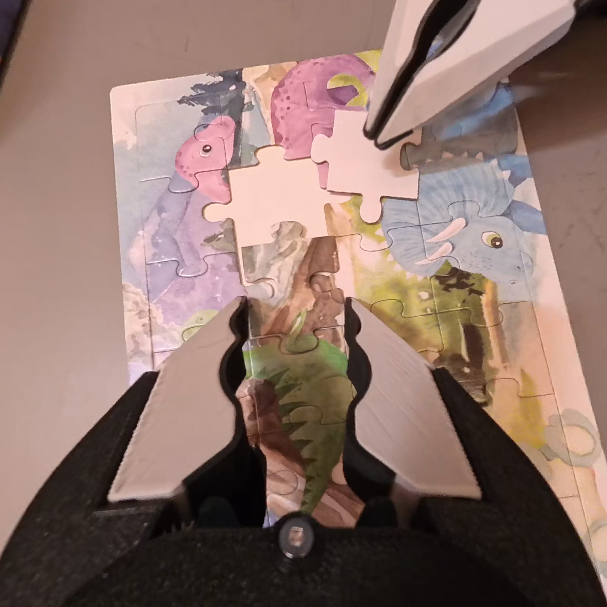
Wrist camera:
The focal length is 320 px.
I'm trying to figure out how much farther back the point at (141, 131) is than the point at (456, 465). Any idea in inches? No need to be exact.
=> 5
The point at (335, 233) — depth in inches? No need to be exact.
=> 7
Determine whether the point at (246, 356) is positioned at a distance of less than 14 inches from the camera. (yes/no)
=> yes
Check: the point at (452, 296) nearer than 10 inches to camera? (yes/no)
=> yes
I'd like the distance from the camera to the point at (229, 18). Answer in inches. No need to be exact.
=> 8
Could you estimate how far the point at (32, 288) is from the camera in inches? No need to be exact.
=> 6
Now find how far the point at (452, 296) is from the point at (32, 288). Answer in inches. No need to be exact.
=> 8
